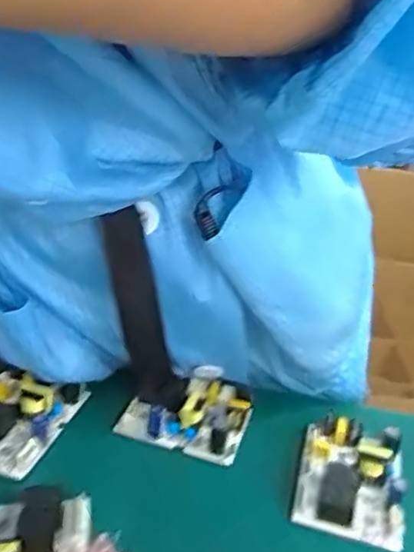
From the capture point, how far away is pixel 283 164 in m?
0.350

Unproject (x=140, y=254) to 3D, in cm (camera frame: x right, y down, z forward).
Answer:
(-3.6, -1.2, 32.2)

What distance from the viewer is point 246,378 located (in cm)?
43.2

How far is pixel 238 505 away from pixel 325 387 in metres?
0.115

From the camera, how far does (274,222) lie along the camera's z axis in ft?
1.121

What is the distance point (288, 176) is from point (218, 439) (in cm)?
17.7

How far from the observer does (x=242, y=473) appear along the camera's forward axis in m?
0.472

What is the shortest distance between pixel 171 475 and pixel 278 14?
37.9 cm

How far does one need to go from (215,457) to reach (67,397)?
109 mm

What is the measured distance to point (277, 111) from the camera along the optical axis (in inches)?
8.33

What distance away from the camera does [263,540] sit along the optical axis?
45.6cm

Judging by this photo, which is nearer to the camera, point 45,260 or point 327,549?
point 45,260

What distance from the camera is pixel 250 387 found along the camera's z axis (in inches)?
17.45

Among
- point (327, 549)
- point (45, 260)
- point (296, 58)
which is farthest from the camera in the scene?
point (327, 549)

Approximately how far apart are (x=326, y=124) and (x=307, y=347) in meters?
0.187

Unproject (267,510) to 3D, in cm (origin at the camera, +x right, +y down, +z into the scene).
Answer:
(4.7, 17.4, 46.5)

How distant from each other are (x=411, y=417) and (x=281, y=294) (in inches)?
6.93

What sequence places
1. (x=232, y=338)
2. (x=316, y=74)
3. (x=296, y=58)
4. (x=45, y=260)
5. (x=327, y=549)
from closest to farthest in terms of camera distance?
(x=316, y=74) < (x=296, y=58) < (x=45, y=260) < (x=232, y=338) < (x=327, y=549)

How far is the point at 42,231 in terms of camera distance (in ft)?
1.066

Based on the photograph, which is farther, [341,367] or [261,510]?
[261,510]

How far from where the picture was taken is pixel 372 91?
216 mm

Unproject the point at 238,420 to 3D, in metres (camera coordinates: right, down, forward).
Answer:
(0.022, 0.096, 0.409)

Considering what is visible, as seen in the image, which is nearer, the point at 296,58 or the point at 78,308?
the point at 296,58
